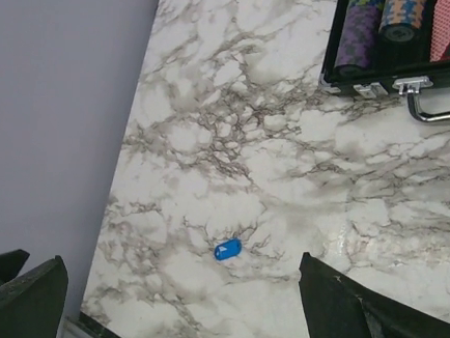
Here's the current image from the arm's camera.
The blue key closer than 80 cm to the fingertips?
yes
